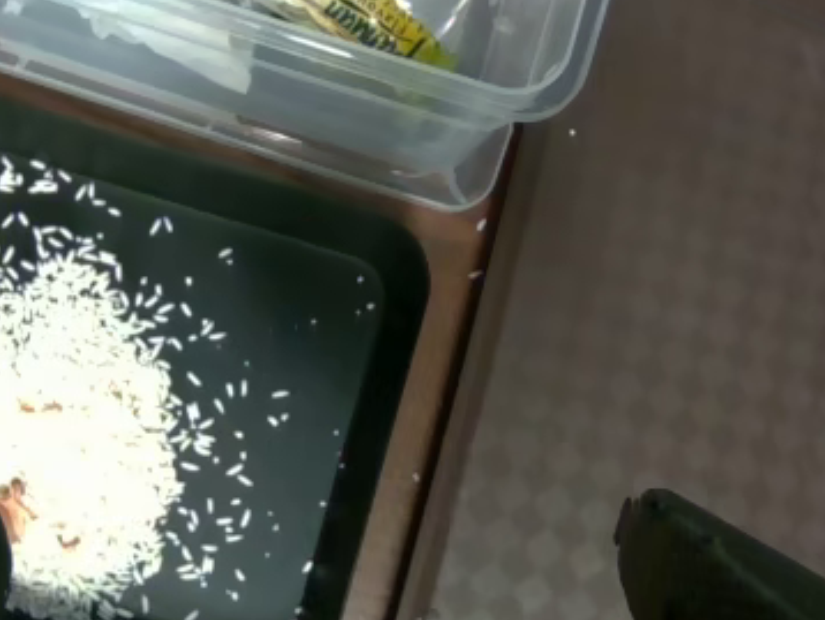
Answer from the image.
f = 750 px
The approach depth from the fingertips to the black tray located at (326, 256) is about 21 centimetres.
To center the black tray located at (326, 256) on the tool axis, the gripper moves 1 centimetre to the right and 6 centimetres down.
